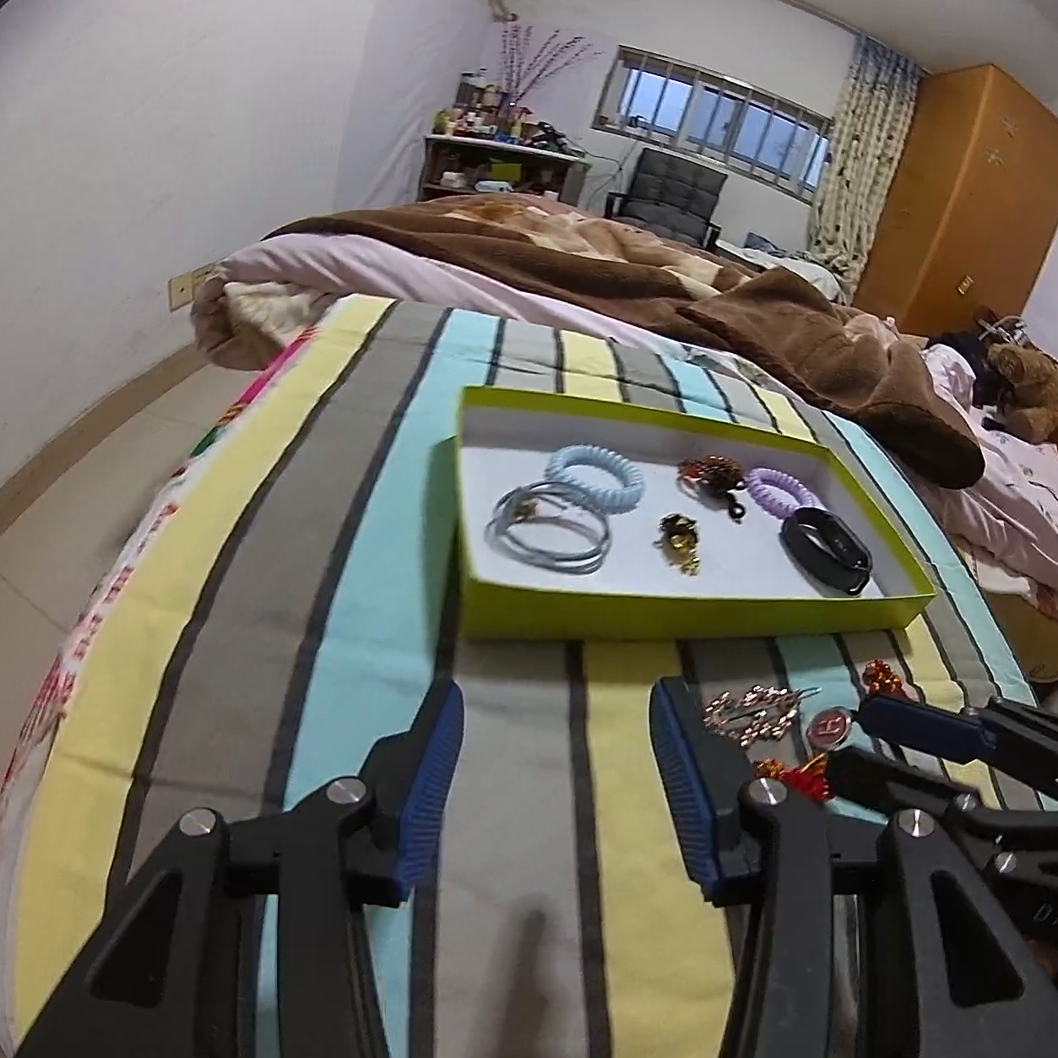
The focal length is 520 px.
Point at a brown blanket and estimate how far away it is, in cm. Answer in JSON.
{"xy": [535, 245], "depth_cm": 73.1}
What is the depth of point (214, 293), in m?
0.538
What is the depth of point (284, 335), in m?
0.555
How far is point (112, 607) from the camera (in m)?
0.156
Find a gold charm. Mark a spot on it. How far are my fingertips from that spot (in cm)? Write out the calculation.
Where the fingertips would meet: at (552, 693), depth ≈ 13.1 cm
Gold charm: at (676, 530), depth ≈ 26.4 cm
Forward = object depth - fingertip depth = 26.4 - 13.1 = 13.3 cm
Right of the fingertips ≈ 6.4 cm
Down from the fingertips ≈ -4.9 cm
Straight-line distance = sqrt(forward^2 + right^2 + down^2) = sqrt(13.3^2 + 6.4^2 + (-4.9)^2) = 15.6 cm
